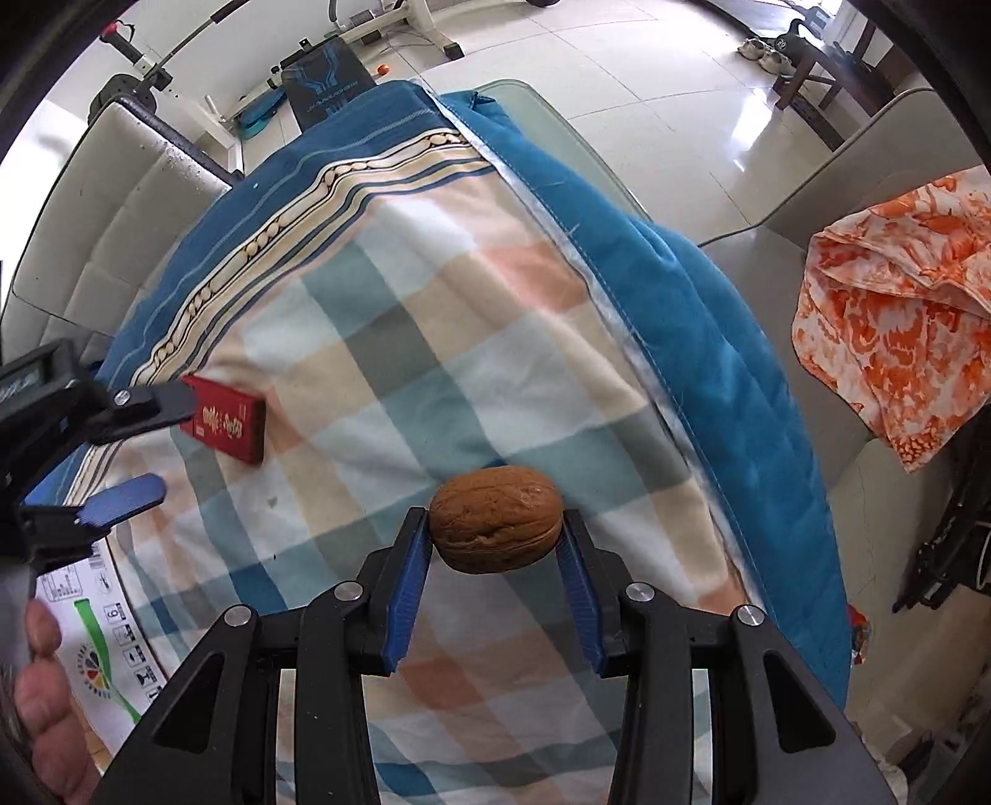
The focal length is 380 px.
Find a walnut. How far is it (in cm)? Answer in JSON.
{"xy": [497, 518], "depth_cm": 10.1}
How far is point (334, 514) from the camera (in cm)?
15.6
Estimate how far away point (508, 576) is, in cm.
14.3
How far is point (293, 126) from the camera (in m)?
1.071
